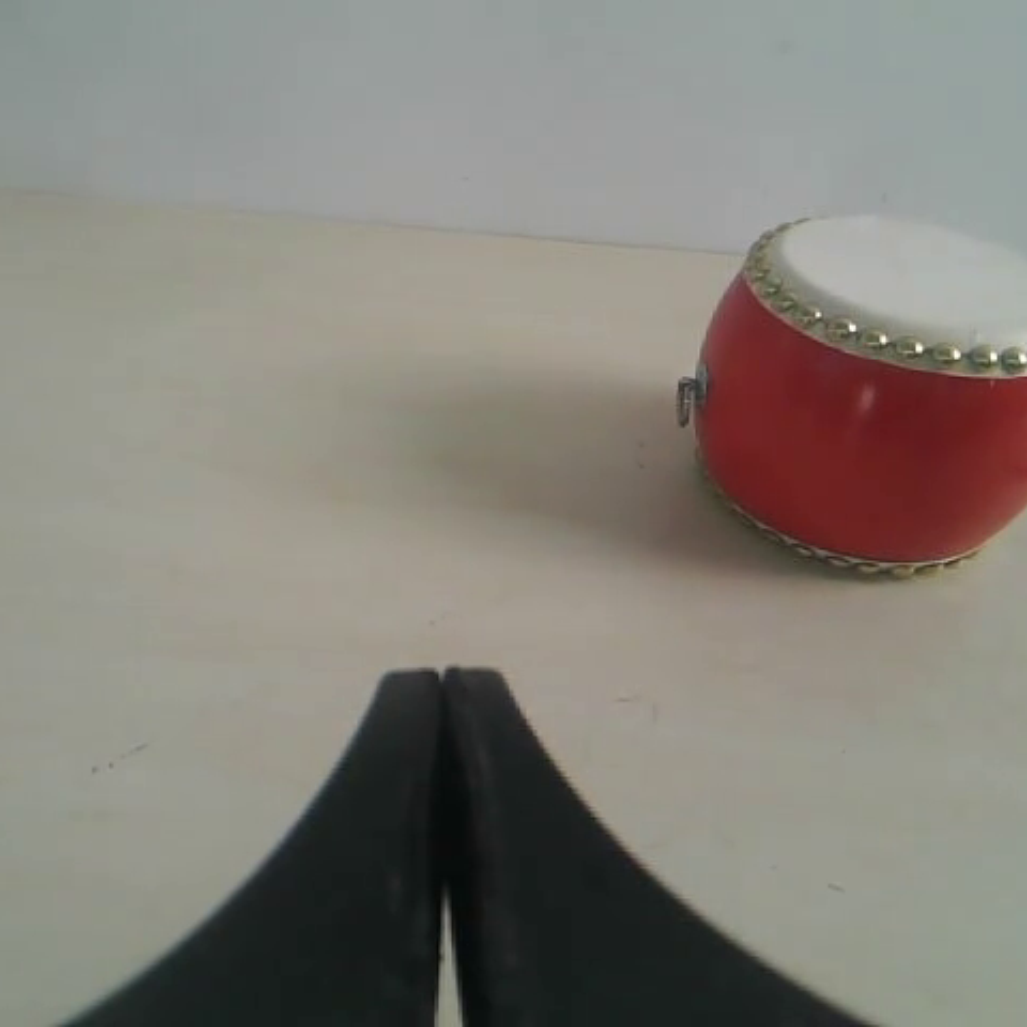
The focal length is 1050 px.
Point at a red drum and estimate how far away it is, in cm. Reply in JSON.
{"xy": [884, 394], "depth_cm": 36.3}
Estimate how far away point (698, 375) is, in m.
0.434
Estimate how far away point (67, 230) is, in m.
0.634
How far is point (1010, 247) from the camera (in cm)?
65.2
